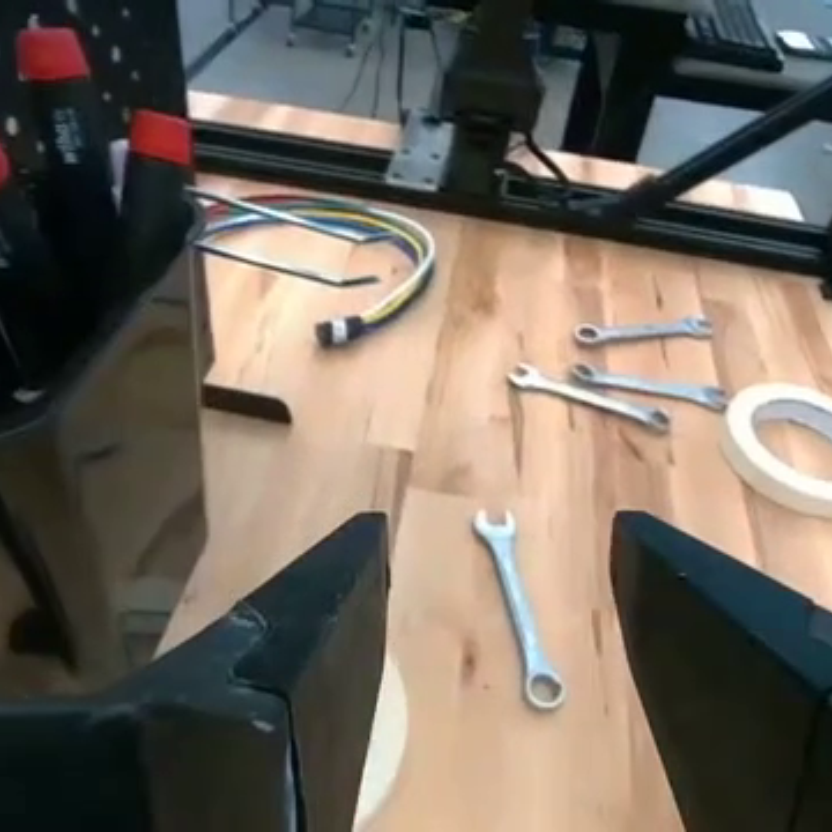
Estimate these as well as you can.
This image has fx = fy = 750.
If the camera panned right, would the silver wrench at <541, 680>'s distance from the centre of the view grow?
(A) yes (B) no
(B) no
To approach the silver wrench at <541, 680>, should a gripper at the image's centre head left or right in the picture?
(A) right (B) left
(A) right
